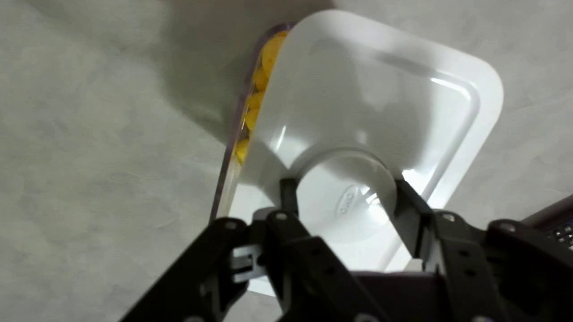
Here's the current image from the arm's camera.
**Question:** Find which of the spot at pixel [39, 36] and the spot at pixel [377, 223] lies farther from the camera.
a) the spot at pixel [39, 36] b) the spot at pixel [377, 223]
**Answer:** a

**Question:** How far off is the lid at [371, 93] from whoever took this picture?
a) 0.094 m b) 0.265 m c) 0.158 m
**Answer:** c

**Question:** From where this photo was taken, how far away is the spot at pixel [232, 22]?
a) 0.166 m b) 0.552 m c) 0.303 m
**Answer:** c

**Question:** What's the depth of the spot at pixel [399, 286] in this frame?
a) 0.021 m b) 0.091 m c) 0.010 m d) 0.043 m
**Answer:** b

